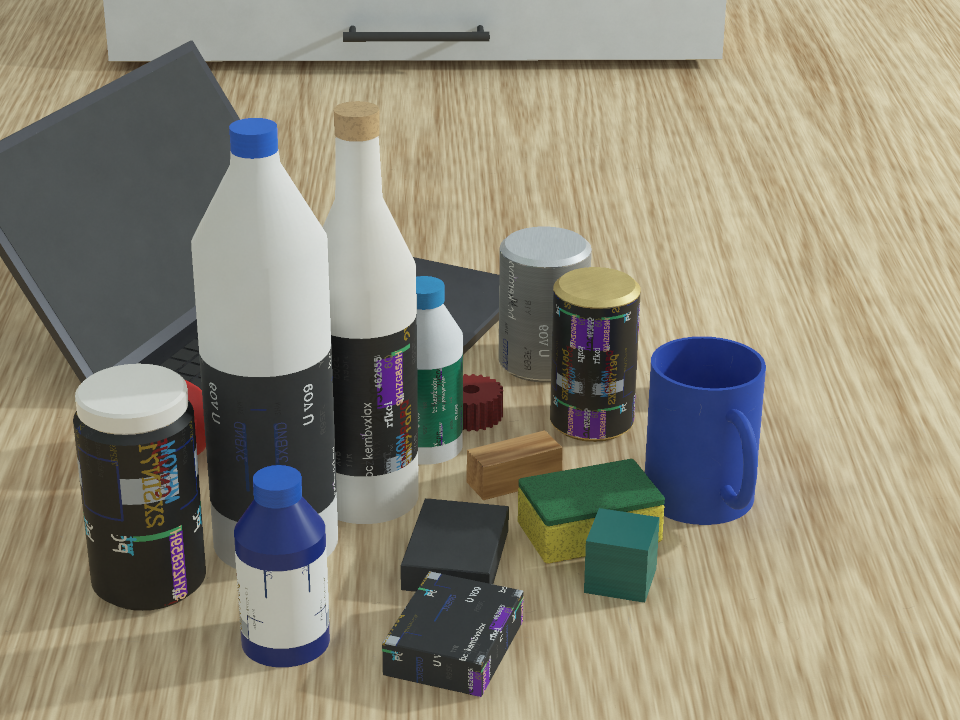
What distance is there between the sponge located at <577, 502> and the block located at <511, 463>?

Around 0.08 m.

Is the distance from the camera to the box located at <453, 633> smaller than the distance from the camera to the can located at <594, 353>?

Yes.

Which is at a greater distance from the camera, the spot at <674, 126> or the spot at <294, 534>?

The spot at <674, 126>.

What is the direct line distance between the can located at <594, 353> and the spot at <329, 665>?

Around 0.34 m.

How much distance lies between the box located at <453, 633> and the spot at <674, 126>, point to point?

Around 0.99 m.

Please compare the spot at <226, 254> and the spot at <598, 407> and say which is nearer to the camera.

The spot at <226, 254>.

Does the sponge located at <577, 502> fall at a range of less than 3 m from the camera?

Yes.

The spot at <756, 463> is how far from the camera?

Around 1.28 m.

